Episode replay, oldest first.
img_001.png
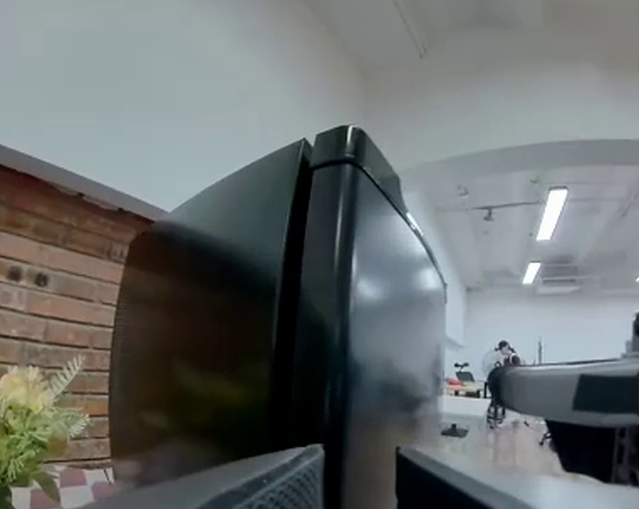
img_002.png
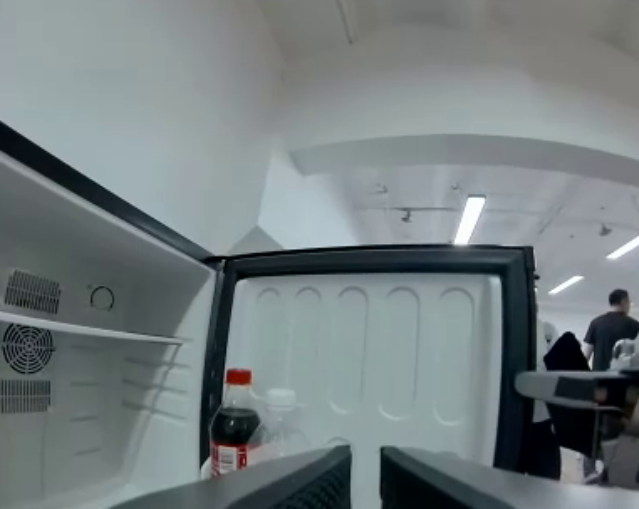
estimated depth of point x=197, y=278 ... 40 cm
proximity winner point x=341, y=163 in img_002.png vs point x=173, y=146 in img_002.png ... Point x=173, y=146 in img_002.png
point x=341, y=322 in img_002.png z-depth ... 26 cm
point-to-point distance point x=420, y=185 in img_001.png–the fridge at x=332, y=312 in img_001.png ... 162 cm
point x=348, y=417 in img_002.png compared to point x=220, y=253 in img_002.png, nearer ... Point x=348, y=417 in img_002.png
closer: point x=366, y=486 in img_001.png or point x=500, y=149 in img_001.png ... Point x=366, y=486 in img_001.png
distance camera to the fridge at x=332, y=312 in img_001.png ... 12 cm
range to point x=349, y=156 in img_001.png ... 15 cm
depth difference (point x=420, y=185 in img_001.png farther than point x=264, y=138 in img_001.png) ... 53 cm
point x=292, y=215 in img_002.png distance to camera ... 145 cm
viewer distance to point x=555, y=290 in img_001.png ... 349 cm
